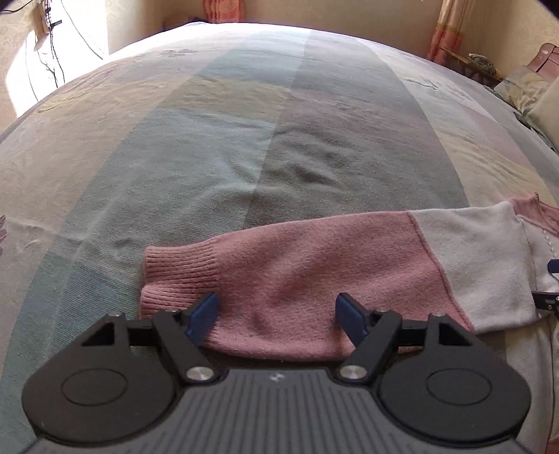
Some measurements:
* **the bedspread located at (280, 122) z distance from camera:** 292 mm
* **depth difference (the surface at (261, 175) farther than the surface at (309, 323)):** 78 mm
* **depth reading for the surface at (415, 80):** 517 mm
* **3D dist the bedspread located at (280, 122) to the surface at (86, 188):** 231 mm
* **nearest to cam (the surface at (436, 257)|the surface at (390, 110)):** the surface at (436, 257)
